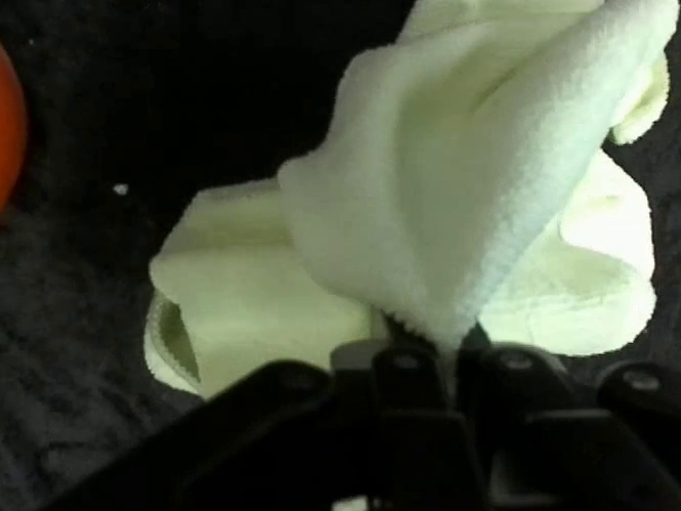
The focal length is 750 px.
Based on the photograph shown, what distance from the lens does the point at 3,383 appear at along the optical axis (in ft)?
0.96

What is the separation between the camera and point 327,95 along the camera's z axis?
291 mm

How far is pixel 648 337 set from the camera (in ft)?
1.27

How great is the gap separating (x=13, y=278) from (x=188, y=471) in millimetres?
211

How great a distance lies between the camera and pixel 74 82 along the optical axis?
0.855 feet

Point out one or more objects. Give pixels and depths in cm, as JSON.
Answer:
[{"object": "cloth", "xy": [442, 161], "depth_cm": 15.1}]

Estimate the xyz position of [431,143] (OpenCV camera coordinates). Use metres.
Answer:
(0.018, -0.023, 0.154)

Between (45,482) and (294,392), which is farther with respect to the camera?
(45,482)

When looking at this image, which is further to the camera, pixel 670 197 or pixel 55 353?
pixel 670 197

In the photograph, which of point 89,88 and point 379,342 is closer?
point 379,342

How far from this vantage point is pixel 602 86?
144 millimetres

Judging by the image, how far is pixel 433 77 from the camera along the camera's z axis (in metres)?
0.16

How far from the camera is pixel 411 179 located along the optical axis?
0.15 meters

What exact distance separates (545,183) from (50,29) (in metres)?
0.19

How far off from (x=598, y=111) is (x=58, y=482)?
0.27m

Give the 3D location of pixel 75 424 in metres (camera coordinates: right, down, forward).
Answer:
(-0.111, 0.071, 0.310)

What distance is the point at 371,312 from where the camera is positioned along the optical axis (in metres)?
0.16

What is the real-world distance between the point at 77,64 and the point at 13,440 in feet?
0.52
